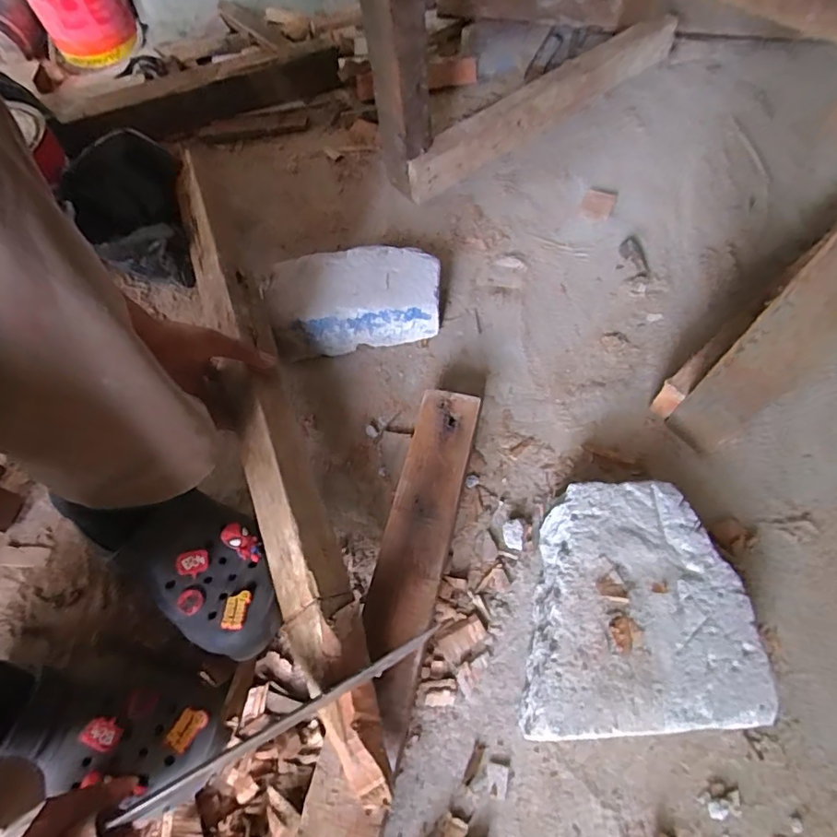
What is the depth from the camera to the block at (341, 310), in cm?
62.0
